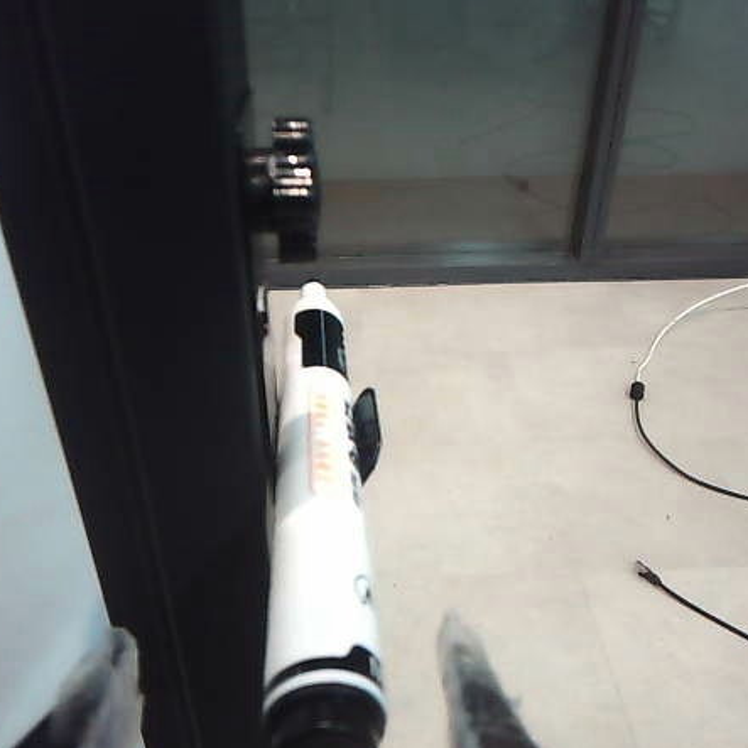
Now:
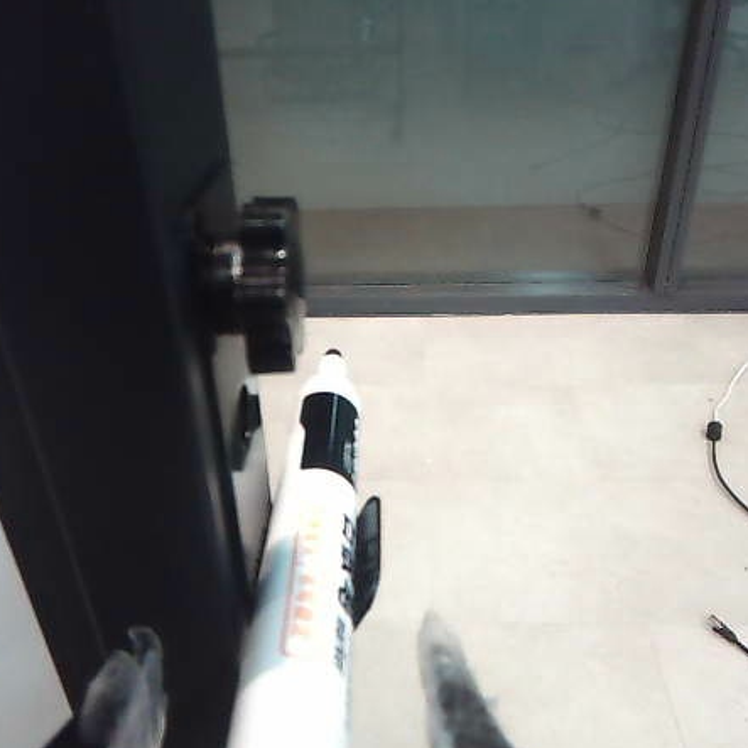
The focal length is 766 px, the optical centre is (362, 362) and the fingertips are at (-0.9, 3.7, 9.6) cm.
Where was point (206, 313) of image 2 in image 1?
[247, 215]
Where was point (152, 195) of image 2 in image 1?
[220, 103]
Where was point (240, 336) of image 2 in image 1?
[273, 233]
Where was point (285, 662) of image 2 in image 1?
[315, 498]
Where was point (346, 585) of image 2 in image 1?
[354, 450]
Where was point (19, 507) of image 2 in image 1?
[73, 403]
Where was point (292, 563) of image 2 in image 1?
[308, 433]
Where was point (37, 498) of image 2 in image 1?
[99, 380]
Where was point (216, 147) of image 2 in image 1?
[244, 75]
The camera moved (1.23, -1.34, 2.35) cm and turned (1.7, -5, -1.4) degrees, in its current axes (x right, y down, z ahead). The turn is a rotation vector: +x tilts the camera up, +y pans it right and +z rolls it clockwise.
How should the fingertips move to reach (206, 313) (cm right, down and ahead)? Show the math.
In image 1: (247, 215)
Lens distortion: small
Corrected for the turn = (247, 215) rotated by (-1.7, 5, 1.4) degrees = (318, 238)
Shift in x = 318 - 206 = 112 px
Pixels from centre = 318 - 362 = -44 px
Depth = (focal length * move right - pixels from centre * move ahead) / shift = (766 * 1.23 - (-44) * 2.35) / 112 = (942.18 - (-103.4)) / 112 = 1045.58 / 112 = 9.3 cm
Right of the camera = (x - centre x) * depth / focal length = (206 - 362) * 9.3 / 766 = -1.9 cm
Down from the camera = (y - centre y) * depth / focal length = (313 - 362) * 9.3 / 766 = -0.6 cm
Offset = (right, down, depth) - fingertips = (-1.9, -0.6, 9.3) - (-0.9, 3.7, 9.6) = (-1.0, -4.3, -0.3) cm
If I closed now, would that point be between the fingertips? no
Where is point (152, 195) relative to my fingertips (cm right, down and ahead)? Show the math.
In image 1: (220, 103)
Lens distortion: small
Corrected for the turn = (220, 103) rotated by (-1.7, 5, 1.4) degrees = (295, 128)
Shift in x = 295 - 152 = 143 px
Pixels from centre = 295 - 362 = -67 px
Depth = (focal length * move right - pixels from centre * move ahead) / shift = (766 * 1.23 - (-67) * 2.35) / 143 = (942.18 - (-157.45)) / 143 = 1099.63 / 143 = 7.7 cm
Right of the camera = (x - centre x) * depth / focal length = (152 - 362) * 7.7 / 766 = -2.1 cm
Down from the camera = (y - centre y) * depth / focal length = (195 - 362) * 7.7 / 766 = -1.7 cm
Offset = (right, down, depth) - fingertips = (-2.1, -1.7, 7.7) - (-0.9, 3.7, 9.6) = (-1.2, -5.4, -1.9) cm
If I closed now, would that point be between the fingertips? no
